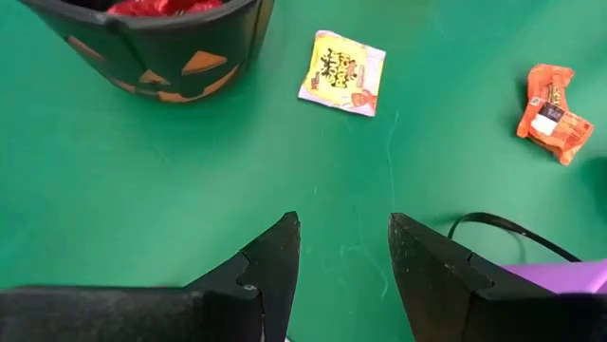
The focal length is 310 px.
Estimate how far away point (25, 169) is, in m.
0.24
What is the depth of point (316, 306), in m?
0.27
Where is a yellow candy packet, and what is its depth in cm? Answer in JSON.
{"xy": [340, 85], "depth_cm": 31.7}
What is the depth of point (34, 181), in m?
0.24
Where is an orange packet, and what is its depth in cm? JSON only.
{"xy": [560, 129], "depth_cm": 35.0}
